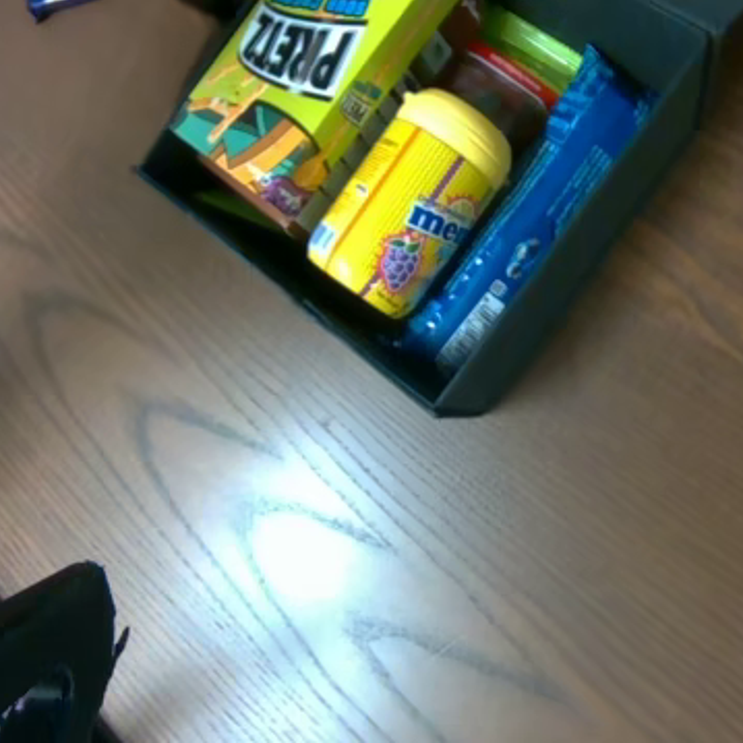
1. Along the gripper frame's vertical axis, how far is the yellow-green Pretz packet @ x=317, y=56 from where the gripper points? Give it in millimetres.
73 millimetres up
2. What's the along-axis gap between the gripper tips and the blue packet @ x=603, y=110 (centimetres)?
Roughly 25.0 centimetres
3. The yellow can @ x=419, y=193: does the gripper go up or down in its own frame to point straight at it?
Up
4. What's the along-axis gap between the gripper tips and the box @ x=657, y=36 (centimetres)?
Roughly 23.5 centimetres
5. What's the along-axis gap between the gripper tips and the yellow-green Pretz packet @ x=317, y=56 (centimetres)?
Roughly 25.2 centimetres
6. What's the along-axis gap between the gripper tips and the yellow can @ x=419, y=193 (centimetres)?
Roughly 21.4 centimetres
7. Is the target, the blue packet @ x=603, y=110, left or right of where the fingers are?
Right
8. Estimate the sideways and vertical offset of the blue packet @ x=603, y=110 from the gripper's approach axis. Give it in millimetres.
77 millimetres to the right / 51 millimetres up
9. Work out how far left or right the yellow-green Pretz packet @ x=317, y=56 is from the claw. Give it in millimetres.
51 millimetres to the left
